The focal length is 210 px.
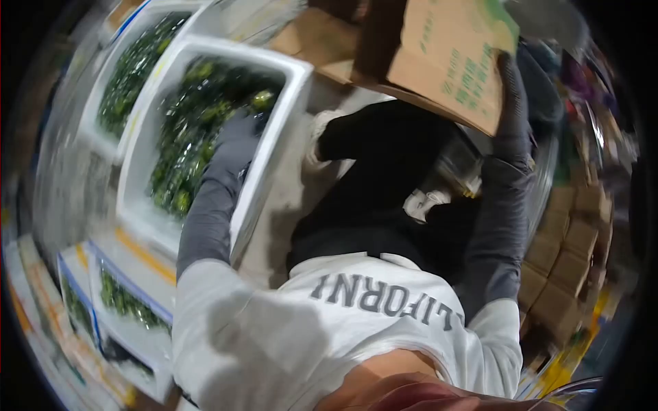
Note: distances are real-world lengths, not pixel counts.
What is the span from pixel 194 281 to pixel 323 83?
64.8 centimetres

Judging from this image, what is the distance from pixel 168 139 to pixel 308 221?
1.452ft

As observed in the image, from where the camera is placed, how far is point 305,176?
0.665 m

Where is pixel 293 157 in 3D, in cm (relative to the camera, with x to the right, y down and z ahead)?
(-10.1, -17.7, 67.1)

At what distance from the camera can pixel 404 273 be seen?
0.768 ft

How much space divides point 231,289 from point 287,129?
22.52 inches

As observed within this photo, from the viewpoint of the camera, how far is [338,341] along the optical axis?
0.548 feet

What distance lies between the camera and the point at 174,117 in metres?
0.412

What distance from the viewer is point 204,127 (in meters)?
0.428

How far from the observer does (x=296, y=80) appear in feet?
1.192

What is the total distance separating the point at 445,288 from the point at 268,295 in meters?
0.217

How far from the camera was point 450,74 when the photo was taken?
0.141 metres

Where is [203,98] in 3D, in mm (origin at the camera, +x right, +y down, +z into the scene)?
(-297, -277, 402)

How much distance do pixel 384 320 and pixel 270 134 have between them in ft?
1.186

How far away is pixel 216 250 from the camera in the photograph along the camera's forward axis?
0.318 m

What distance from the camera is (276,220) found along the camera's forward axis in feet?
2.289

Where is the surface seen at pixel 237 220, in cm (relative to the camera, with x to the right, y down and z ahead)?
(-17.4, 1.8, 39.5)

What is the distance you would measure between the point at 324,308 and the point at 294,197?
536 millimetres
